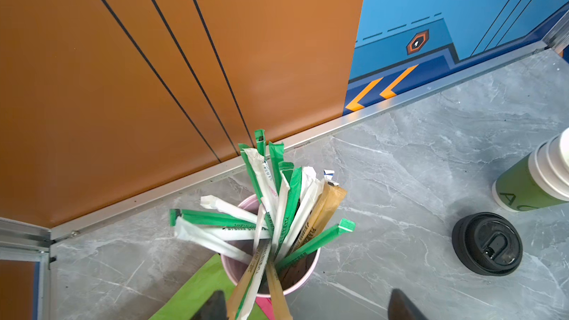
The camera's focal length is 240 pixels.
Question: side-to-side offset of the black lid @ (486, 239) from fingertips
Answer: Right: 27.3 centimetres

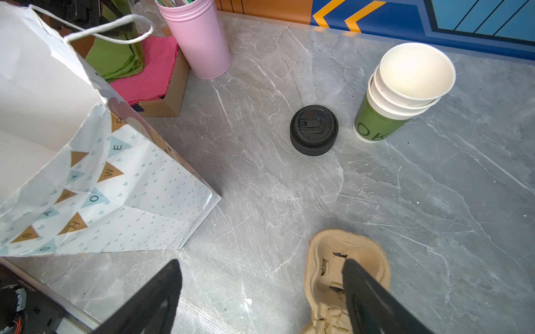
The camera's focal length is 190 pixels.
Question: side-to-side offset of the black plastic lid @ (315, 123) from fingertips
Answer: Right: 10.3 centimetres

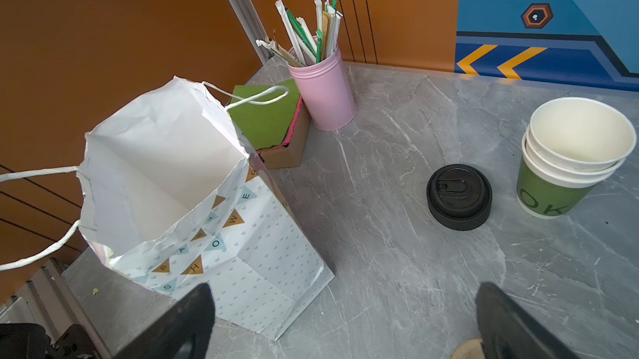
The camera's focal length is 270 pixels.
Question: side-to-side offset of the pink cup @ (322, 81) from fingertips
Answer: Left: 3.4 centimetres

